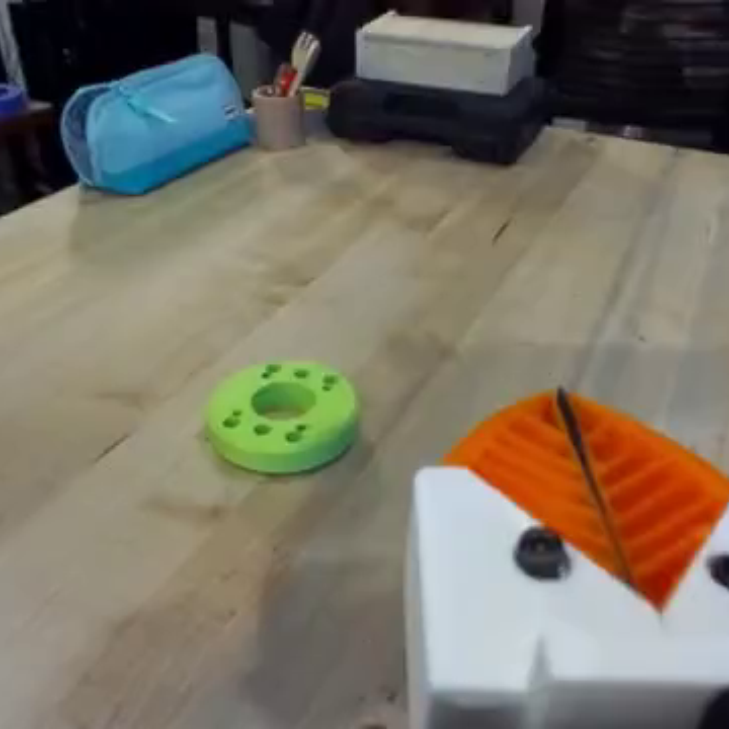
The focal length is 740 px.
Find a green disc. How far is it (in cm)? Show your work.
Position in the image: (280, 408)
Opposite edges: (207, 417), (357, 417)
Span in the image = 357 - 207 = 150 px
True span ≈ 8.5 cm
Distance from the camera = focal length · true span / span in the image = 740 · 8.5 / 150 = 41.9 cm
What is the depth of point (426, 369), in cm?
49.5
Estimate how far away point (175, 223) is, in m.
0.674
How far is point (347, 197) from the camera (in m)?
0.732
